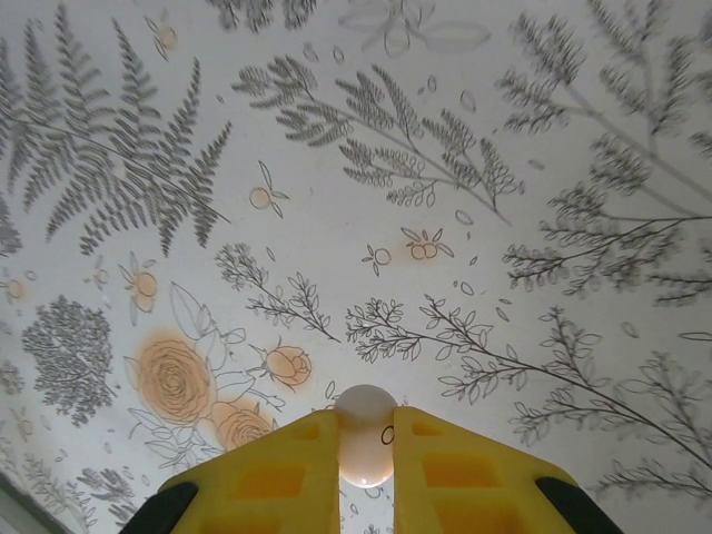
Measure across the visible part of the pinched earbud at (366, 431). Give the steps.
Actual span: about 2.0 cm
Opposite edges: (366, 385), (366, 487)
Apparent span = 487 - 385 = 102 px
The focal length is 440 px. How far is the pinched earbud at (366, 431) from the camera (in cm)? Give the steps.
Distance from the camera = focal length * actual span / apparent span = 440 * 2.0 / 102 = 8.6 cm
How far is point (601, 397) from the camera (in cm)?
13.7
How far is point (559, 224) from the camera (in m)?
0.14
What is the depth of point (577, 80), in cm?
12.8
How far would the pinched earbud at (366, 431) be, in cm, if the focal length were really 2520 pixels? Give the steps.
Distance from the camera = focal length * actual span / apparent span = 2520 * 2.0 / 102 = 49.4 cm
